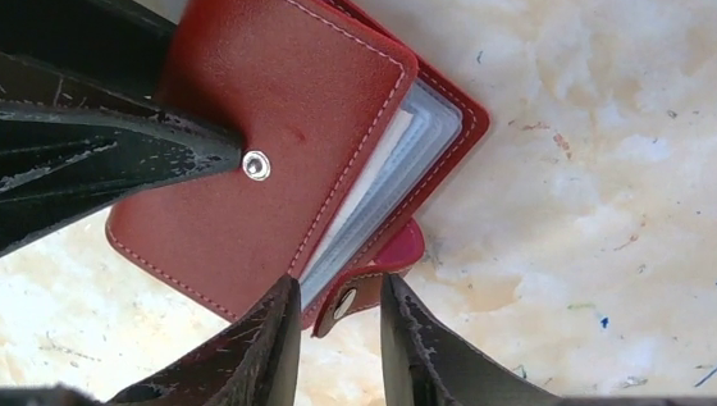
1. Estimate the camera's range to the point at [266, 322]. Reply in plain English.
That's 10.5 cm.
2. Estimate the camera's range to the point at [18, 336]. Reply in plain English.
That's 25.0 cm.
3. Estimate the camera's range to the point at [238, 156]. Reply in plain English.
That's 15.2 cm.
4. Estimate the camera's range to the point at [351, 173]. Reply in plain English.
That's 14.7 cm.
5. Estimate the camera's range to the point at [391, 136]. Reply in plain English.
That's 14.5 cm.
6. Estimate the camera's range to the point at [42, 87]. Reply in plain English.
That's 10.8 cm.
